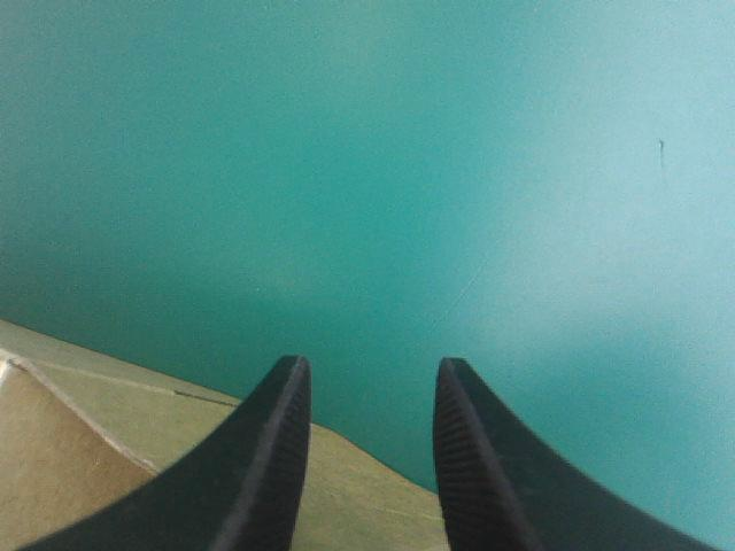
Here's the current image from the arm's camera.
Does pixel <351, 165> or pixel <281, 486> sit farther from the camera?
=> The farther one is pixel <351, 165>.
As seen in the photo, which lies farther from the camera: pixel <176, 489> or pixel <161, 364>?
=> Pixel <161, 364>, I'd say.
How far away does pixel <555, 184> sit from the point where this was shot?
=> It's 264 millimetres away.
Which sits closer to the camera, pixel <501, 506> or pixel <416, 102>, in this frame?
=> Pixel <501, 506> is closest.
